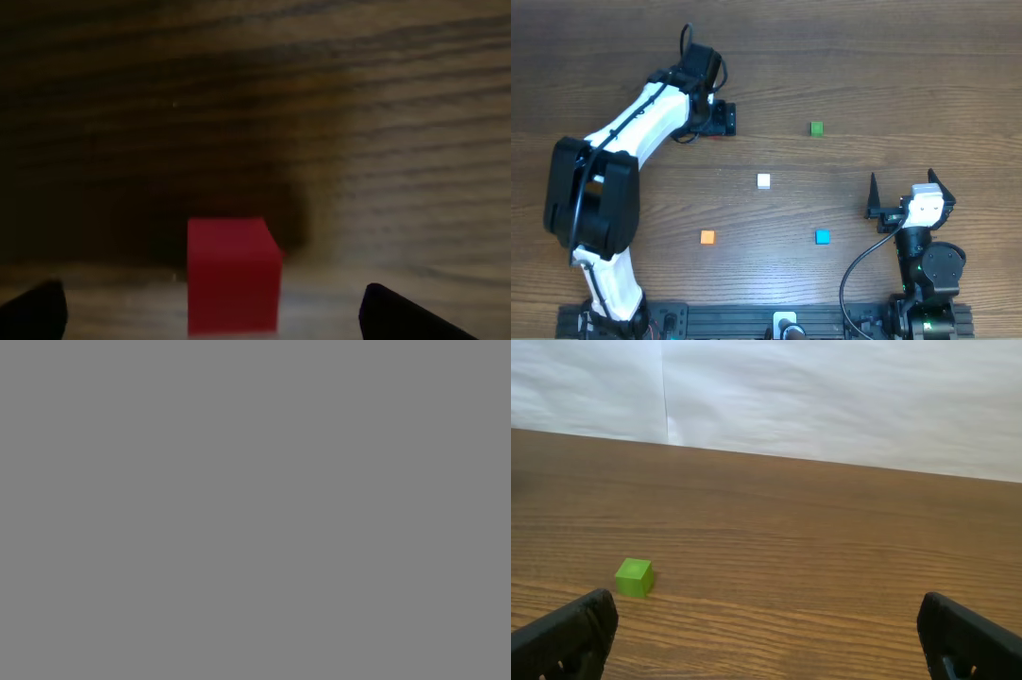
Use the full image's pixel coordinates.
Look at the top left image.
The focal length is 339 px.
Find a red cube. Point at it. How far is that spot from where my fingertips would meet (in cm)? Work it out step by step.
Where the fingertips would meet: pixel (210, 302), depth ≈ 9.7 cm
Red cube: pixel (233, 273), depth ≈ 9.2 cm
Ahead = object depth - fingertip depth = 9.2 - 9.7 = -0.5 cm
Right of the fingertips ≈ 0.6 cm
Down from the fingertips ≈ -1.0 cm
Distance = √(ahead² + right² + down²) = √((-0.5)² + 0.6² + (-1.0)²) = 1.3 cm
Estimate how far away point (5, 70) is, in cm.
10.1
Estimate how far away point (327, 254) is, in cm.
12.3
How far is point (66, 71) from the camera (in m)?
0.10
